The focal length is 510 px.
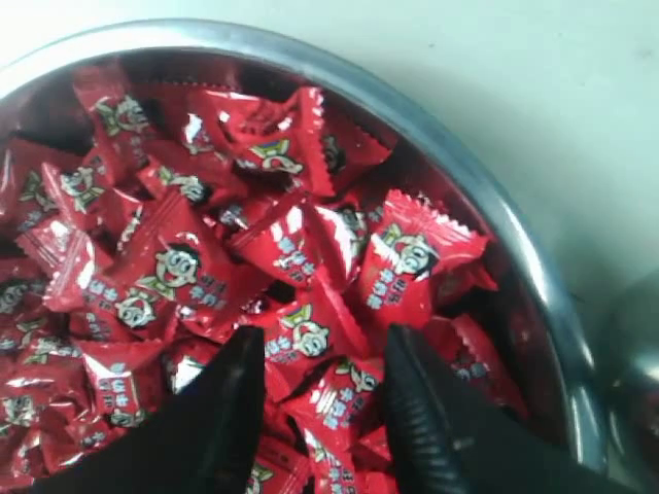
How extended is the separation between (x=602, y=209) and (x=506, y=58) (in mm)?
54

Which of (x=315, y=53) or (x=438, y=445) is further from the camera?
(x=315, y=53)

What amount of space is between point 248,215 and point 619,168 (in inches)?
4.40

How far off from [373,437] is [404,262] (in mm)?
55

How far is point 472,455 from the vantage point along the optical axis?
6.8cm

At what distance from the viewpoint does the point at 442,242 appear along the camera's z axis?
0.448ft

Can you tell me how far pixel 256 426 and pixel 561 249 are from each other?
105mm

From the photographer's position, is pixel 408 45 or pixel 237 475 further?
pixel 408 45

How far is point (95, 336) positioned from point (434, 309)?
0.400 ft

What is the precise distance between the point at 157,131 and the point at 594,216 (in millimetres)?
134

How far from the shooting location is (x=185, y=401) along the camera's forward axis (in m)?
0.082

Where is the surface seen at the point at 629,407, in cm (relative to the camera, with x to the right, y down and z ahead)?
(6.8, 4.1, 11.5)

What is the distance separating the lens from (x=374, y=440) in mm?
151

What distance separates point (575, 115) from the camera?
0.152 m

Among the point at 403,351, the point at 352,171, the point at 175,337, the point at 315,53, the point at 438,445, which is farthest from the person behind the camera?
the point at 175,337

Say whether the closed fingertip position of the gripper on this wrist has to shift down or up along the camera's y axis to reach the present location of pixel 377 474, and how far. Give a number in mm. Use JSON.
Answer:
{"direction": "down", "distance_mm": 43}

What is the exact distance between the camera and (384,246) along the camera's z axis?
13.8 cm

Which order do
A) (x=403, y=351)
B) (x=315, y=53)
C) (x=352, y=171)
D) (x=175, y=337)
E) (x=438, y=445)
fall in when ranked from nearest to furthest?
(x=438, y=445) < (x=403, y=351) < (x=315, y=53) < (x=352, y=171) < (x=175, y=337)

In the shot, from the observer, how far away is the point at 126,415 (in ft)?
0.541

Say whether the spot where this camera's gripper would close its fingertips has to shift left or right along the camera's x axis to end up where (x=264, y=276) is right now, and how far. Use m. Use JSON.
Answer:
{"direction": "left", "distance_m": 0.020}

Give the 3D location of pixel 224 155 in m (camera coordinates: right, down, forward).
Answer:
(-0.030, -0.020, 0.147)

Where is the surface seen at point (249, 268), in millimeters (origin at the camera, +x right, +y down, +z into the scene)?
(-24, 13, 158)

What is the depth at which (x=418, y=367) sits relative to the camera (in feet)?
0.309

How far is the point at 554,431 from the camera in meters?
0.133

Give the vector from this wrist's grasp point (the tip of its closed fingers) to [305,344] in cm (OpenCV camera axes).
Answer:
(-0.6, 0.2, 2.5)

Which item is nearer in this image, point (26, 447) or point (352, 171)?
point (352, 171)

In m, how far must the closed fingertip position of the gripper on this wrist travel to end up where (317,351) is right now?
0.023
